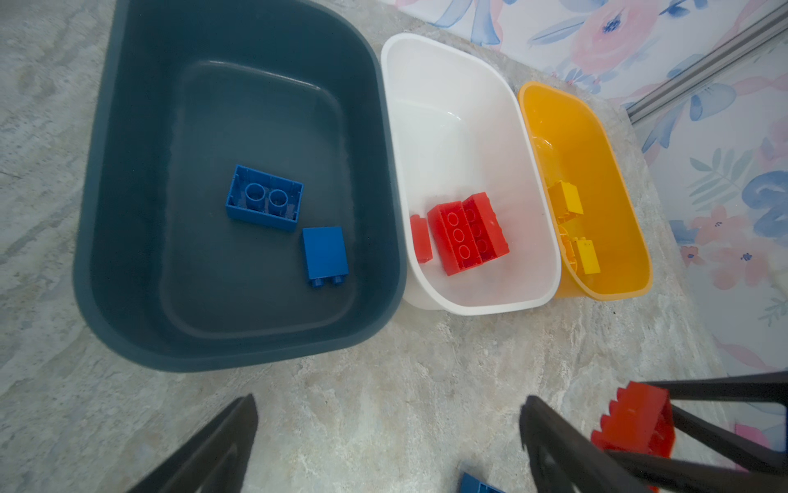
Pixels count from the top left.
- fingertips to the white container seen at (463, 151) (m): 0.306
- fingertips nearer the yellow tub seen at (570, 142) or the red lego seen at (420, 231): red lego
